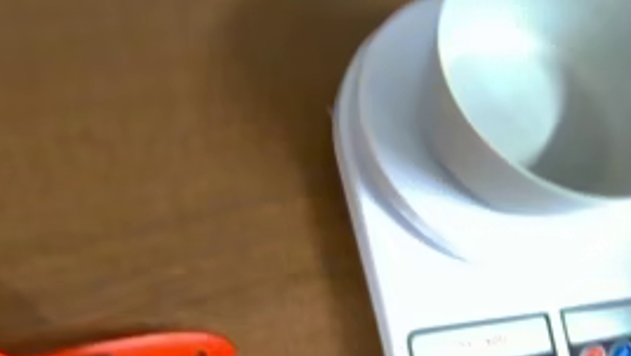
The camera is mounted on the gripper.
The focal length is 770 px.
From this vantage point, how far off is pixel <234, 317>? ~329 millimetres
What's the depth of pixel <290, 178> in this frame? ~367 millimetres
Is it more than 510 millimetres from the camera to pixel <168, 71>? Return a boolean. false
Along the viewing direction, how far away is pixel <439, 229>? ~333 millimetres
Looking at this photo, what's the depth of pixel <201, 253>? ~337 millimetres
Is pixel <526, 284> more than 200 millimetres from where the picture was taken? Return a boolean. true
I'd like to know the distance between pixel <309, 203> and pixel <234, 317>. ~67 millimetres
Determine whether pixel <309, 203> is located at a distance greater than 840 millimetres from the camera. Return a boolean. false
